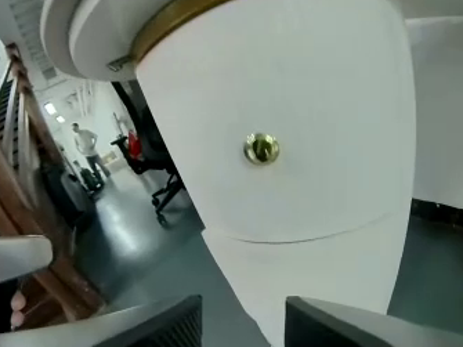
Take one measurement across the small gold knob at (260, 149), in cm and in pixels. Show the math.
Physical span ~ 2.6 cm
Edge pixels: (243, 149), (278, 149)
Apparent span = 278 - 243 = 35 px
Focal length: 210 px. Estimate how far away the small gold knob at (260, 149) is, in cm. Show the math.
Distance = focal length * physical span / apparent span = 210 * 2.6 / 35 = 15.6 cm
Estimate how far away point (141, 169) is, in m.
1.294
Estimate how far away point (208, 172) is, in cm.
20.4
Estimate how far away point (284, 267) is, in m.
0.237
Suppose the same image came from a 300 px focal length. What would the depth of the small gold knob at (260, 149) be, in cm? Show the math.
Distance = focal length * physical span / apparent span = 300 * 2.6 / 35 = 22.3 cm
